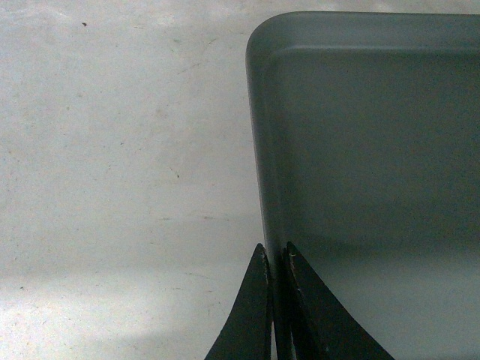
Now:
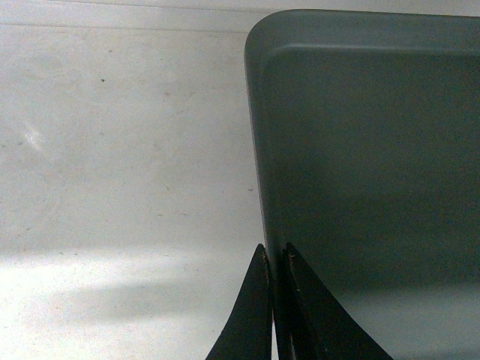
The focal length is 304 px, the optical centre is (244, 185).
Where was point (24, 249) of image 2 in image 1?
out of view
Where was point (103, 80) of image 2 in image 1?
[85, 24]
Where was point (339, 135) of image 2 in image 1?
moved
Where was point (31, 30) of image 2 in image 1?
out of view
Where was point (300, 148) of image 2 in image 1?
moved
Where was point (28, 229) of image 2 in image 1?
out of view
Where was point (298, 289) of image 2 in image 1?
on the gripper
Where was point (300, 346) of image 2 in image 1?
on the gripper
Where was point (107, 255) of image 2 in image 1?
[76, 289]
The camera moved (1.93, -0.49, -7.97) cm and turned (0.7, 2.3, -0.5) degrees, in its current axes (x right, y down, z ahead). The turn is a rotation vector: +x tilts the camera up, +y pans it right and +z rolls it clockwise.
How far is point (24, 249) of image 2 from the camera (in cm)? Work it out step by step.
Same point in image 1: out of view, so can't triangulate
Depth by eye ≈ 18.1 cm
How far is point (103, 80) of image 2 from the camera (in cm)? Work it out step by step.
Same point in image 1: (85, 24)
Lens distortion: small
Without the rotation = (85, 24) rotated by (-0.7, -2.3, 0.5) degrees = (72, 24)
Disparity in y = 24 − 80 = -56 px
Pixels from centre = 24 − 185 = -161 px
Depth = (focal length × move down − pixels from centre × move ahead) ÷ disparity = (304 × (-0.49) − (-161) × (-7.97)) ÷ (-56) = (-148.96 − 1283.17) ÷ (-56) = -1432.13 ÷ (-56) = 25.6 cm
